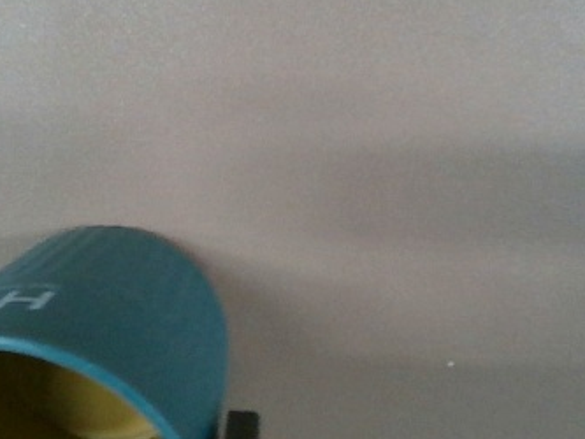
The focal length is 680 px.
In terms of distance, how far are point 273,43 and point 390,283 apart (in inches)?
3.23

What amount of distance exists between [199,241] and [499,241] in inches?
3.65

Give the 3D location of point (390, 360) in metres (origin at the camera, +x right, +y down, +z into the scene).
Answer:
(0.031, 0.045, 0.221)

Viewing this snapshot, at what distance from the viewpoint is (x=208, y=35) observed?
0.197m

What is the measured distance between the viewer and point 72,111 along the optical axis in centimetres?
20.1

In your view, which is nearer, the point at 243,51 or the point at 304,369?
the point at 243,51

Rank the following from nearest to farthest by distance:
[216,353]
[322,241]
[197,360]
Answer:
[197,360]
[216,353]
[322,241]

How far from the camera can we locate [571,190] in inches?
8.21

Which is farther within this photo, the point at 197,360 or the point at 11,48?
the point at 11,48

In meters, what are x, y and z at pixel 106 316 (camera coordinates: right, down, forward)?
(-0.040, 0.021, 0.145)

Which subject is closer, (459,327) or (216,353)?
(216,353)

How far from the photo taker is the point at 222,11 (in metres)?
0.195

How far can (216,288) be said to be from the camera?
0.215 metres

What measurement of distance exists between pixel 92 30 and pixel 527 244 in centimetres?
14.6

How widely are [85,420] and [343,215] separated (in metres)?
0.107

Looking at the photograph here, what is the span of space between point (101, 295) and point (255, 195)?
0.067m

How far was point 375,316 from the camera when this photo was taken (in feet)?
0.713

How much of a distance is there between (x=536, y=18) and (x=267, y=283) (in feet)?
0.366

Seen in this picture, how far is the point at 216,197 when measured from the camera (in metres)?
0.208

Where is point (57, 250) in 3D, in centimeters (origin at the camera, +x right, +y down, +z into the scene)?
(-6.4, 0.8, 18.3)

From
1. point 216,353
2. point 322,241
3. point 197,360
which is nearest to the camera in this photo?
point 197,360

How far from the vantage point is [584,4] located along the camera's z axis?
0.196 meters

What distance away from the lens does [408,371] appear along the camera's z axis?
0.727ft
